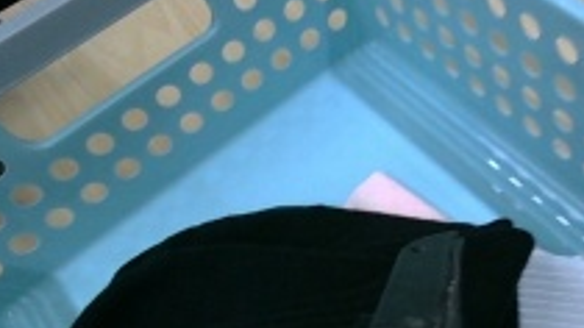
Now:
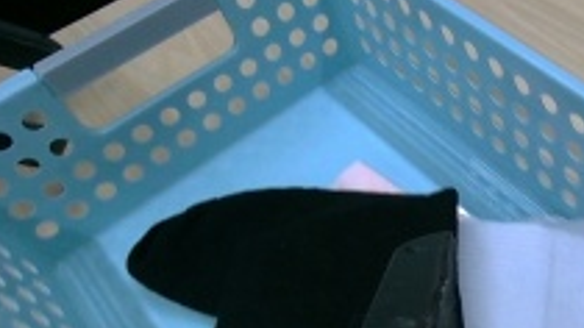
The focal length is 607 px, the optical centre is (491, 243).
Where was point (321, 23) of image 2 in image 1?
out of view
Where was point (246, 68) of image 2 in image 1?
[230, 52]
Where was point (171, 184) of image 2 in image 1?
[145, 203]
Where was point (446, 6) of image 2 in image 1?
out of view
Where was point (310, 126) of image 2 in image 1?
[315, 122]
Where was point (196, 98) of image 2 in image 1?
[167, 95]
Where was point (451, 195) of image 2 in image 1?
[507, 229]
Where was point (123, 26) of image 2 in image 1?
[57, 4]
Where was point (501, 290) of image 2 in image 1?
out of view
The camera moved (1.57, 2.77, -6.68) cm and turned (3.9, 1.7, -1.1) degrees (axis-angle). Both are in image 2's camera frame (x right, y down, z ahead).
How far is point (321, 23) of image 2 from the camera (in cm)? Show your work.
In image 1: out of view, so can't triangulate
Depth ≈ 31.9 cm
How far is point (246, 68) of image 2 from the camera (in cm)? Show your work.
In image 1: (230, 52)
Lens distortion: small
Corrected for the turn = (230, 52) rotated by (-3.9, -1.7, 1.1) degrees = (217, 89)
Parallax in x = 217 - 246 = -29 px
Pixels from centre = 217 - 491 = -274 px
Depth = (focal length · move right - pixels from centre · move ahead) / parallax = (607 · 1.57 - (-274) · (-6.68)) / (-29) = (952.99 - 1830.32) / (-29) = -877.33 / (-29) = 30.3 cm
